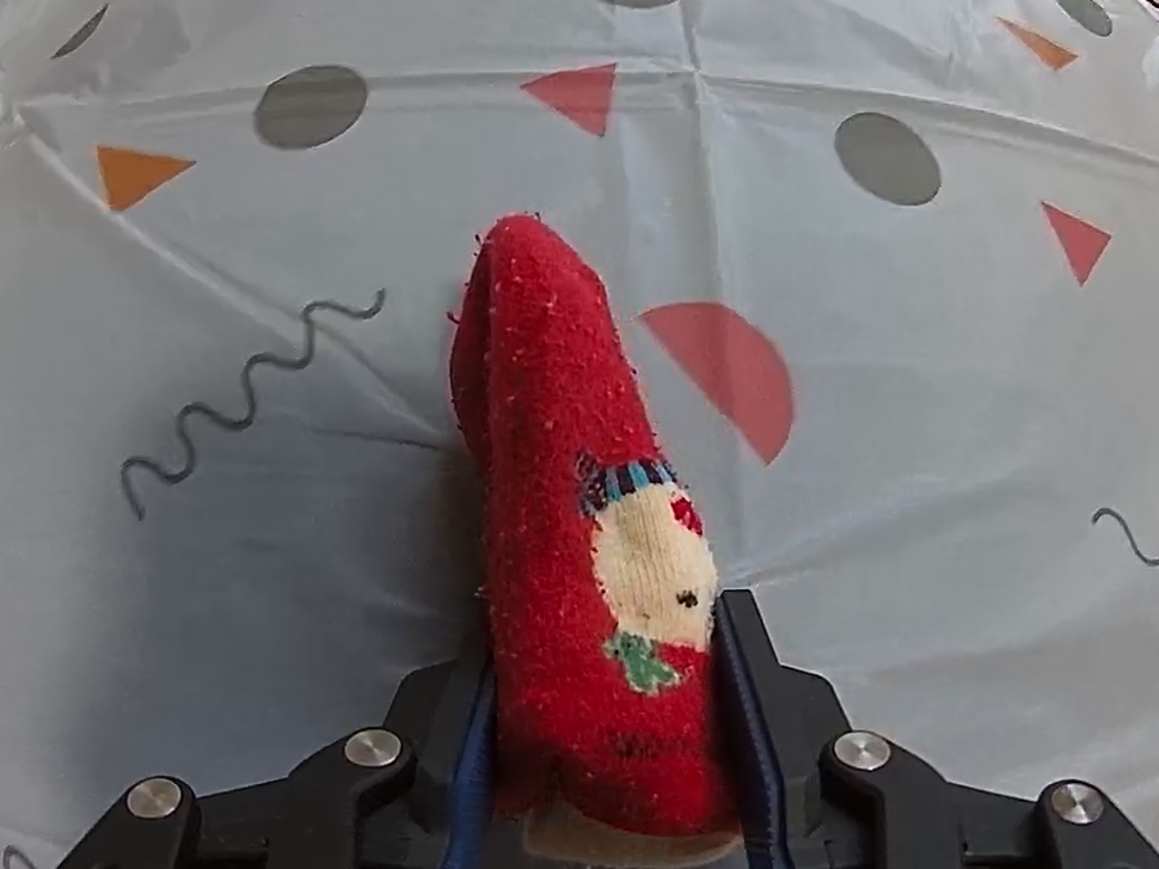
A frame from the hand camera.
**Please work out how wide the red sock is. Roughly is fine.**
31 mm

**what depth is the tablecloth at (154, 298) at
[A] 100 mm [B] 71 mm [C] 197 mm [D] 140 mm**
D

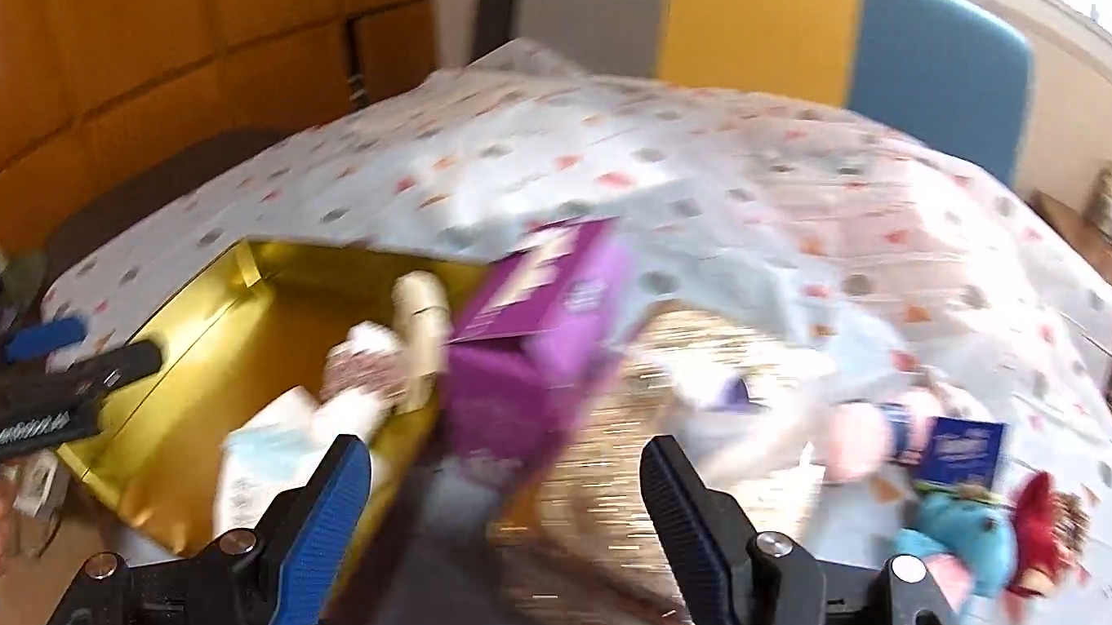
**Please work out how wide the purple tissue box is.
[A] 117 mm [B] 70 mm [C] 198 mm**
B

**what depth is the tray at
[A] 402 mm [B] 271 mm**
A

